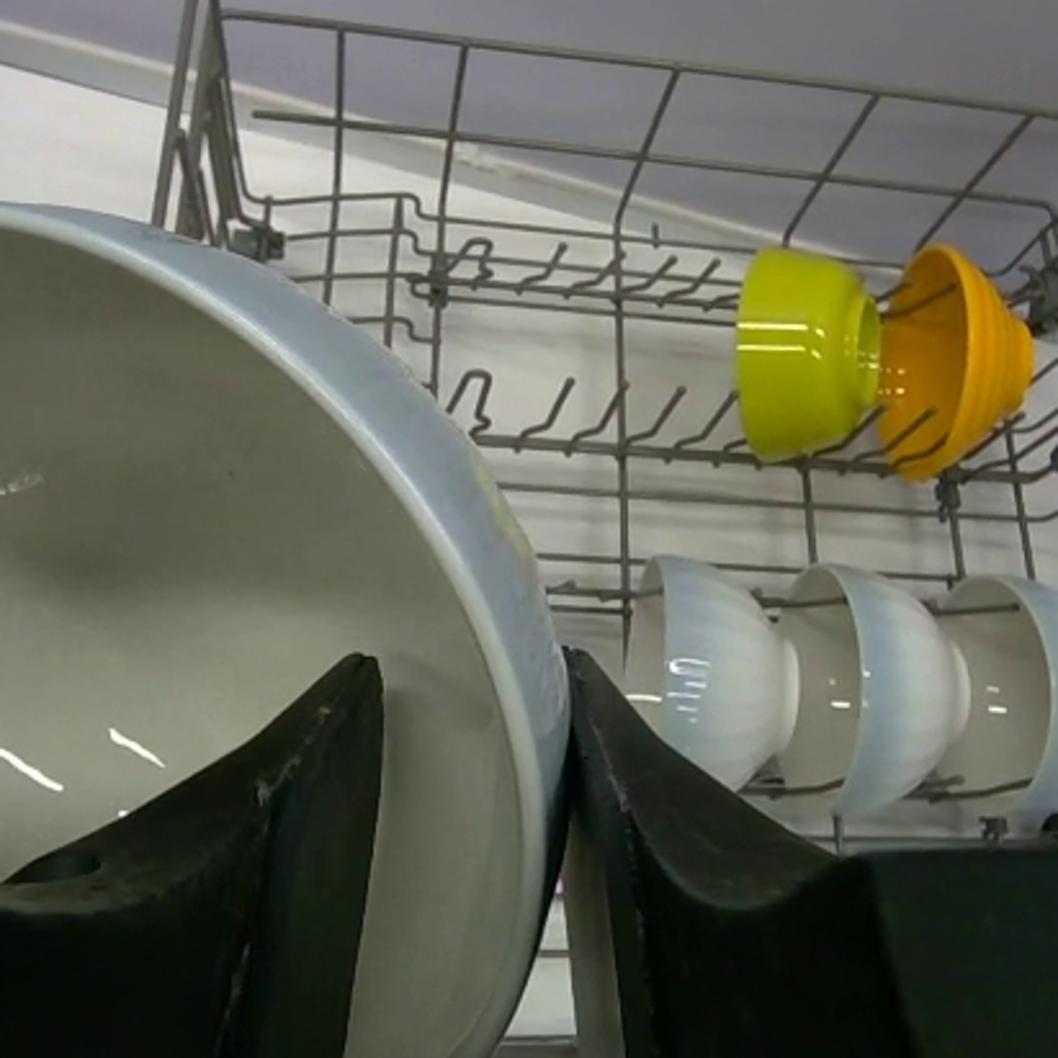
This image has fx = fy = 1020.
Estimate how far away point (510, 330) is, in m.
0.608
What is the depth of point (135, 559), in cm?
16.2
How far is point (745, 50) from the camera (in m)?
0.548
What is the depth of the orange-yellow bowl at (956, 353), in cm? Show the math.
True size ≈ 10.5 cm
Edge pixels: (956, 250), (956, 462)
Size in the image = 462 - 250 = 212 px
Distance from the camera = focal length · true size / size in the image = 1020 · 10.5 / 212 = 50.5 cm
